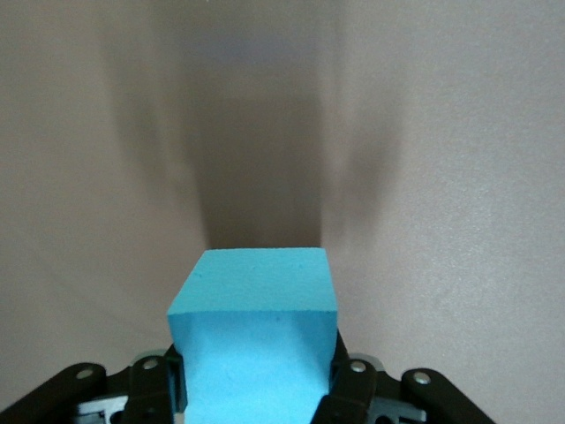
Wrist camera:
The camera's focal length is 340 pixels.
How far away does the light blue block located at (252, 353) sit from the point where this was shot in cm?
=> 11.8
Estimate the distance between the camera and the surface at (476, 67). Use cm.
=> 13.8
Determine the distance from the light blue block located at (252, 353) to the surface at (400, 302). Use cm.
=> 9.8
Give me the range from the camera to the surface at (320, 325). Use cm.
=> 11.5
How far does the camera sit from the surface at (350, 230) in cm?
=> 17.6
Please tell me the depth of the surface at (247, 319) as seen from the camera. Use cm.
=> 11.5
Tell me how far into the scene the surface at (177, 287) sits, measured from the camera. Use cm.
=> 21.8
